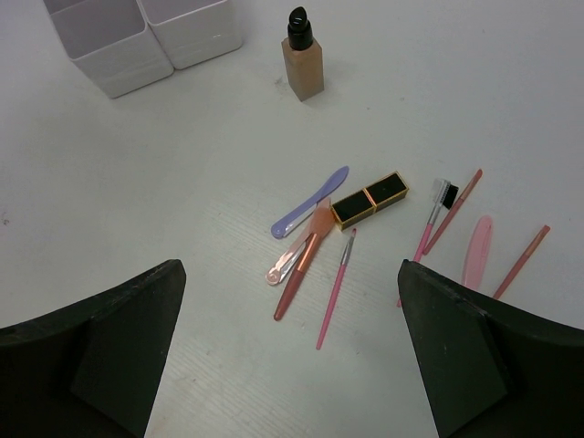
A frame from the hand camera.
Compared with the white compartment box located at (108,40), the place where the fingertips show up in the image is lower.
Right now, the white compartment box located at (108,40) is 41 cm from the gripper tips.
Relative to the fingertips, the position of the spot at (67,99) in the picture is higher.
